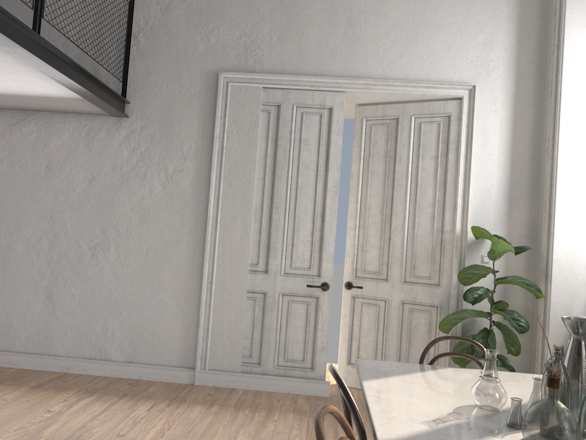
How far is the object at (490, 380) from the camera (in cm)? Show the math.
Opposite edges: (486, 349), (499, 410)
Actual size: about 23.9 cm
Size in pixels = sqrt((499 - 486)^2 + (410 - 349)^2) = 62 px
Focal length: about 510 px
Depth = focal length * actual size / size in pixels = 510 * 23.9 / 62 = 196.6 cm
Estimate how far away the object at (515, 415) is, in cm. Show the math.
Opposite edges: (516, 397), (513, 428)
Actual size: about 10.7 cm
Size in pixels = sqrt((516 - 513)^2 + (428 - 397)^2) = 31 px
Depth = focal length * actual size / size in pixels = 510 * 10.7 / 31 = 176.0 cm
